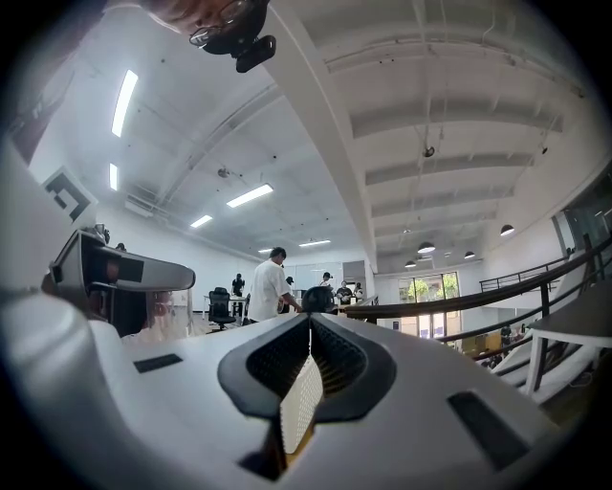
<question>Estimate depth: the point at [243, 170].</question>
<answer>It's roughly 3.08 meters from the lens.</answer>
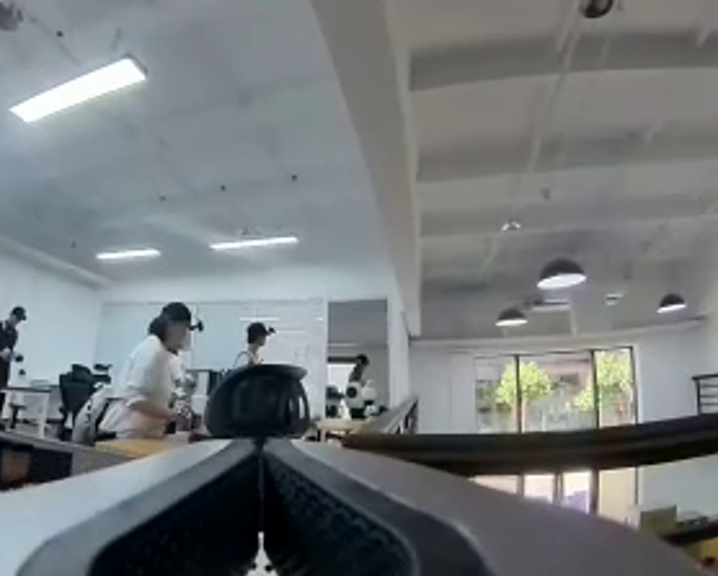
<question>Estimate depth: the point at [528, 65].</question>
<answer>It's roughly 3.24 meters from the lens.</answer>
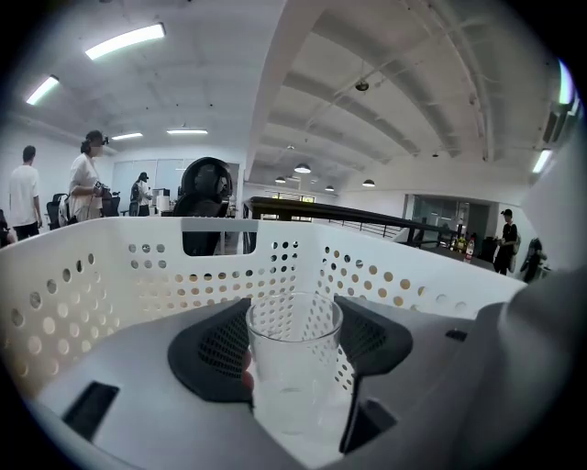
<question>Estimate depth: the point at [301, 115].</question>
<answer>It's roughly 3.48 meters from the lens.</answer>
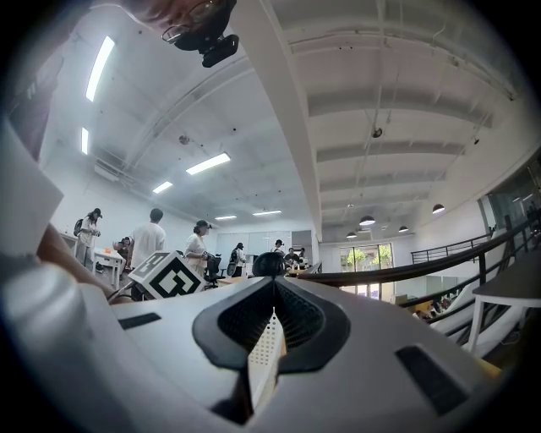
<question>Estimate depth: the point at [207, 129].</question>
<answer>It's roughly 2.45 meters from the lens.</answer>
